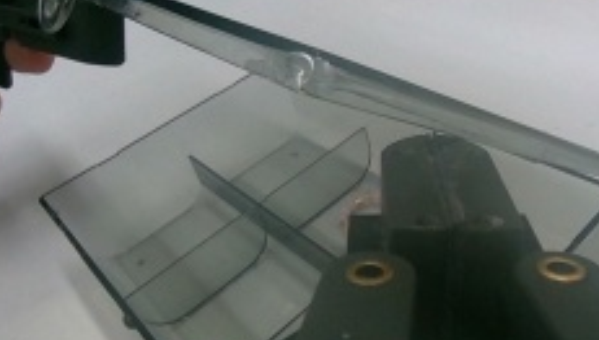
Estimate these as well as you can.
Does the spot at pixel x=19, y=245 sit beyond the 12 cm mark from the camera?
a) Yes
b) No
a)
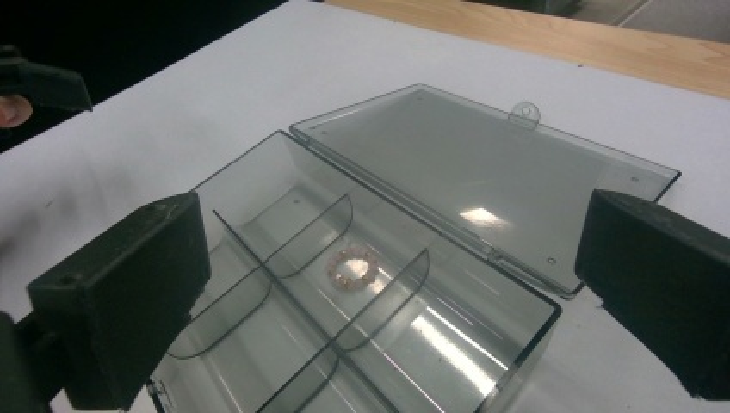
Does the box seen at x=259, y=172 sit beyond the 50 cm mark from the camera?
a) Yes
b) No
b)
